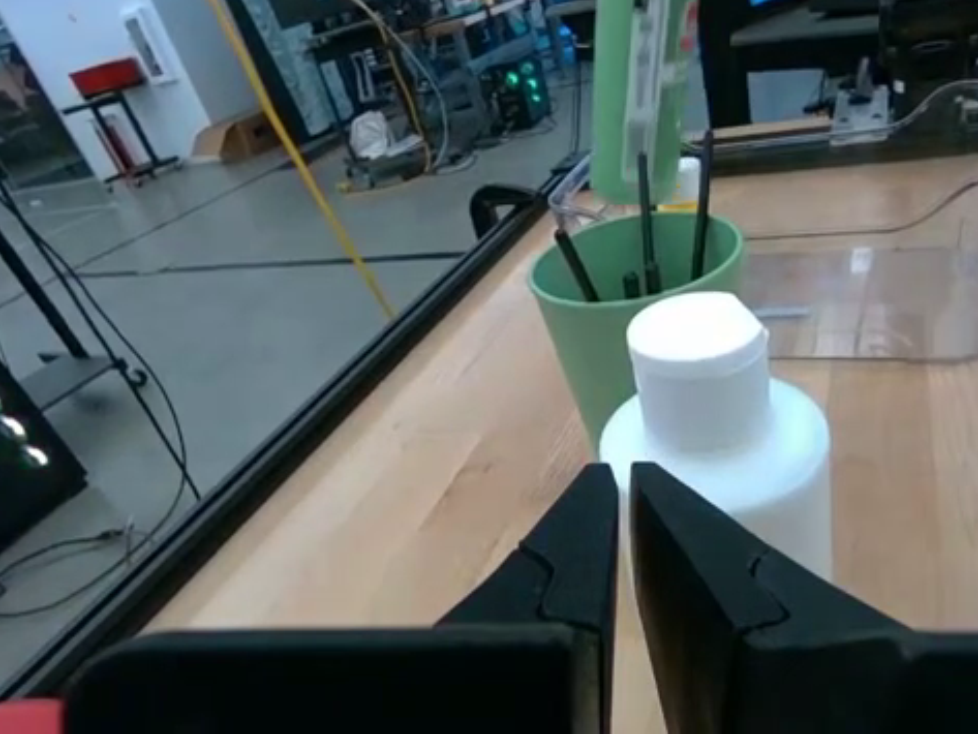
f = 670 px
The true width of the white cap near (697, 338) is 0.025 m.
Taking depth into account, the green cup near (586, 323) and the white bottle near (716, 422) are 0.122 m apart.
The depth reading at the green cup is 0.248 m.
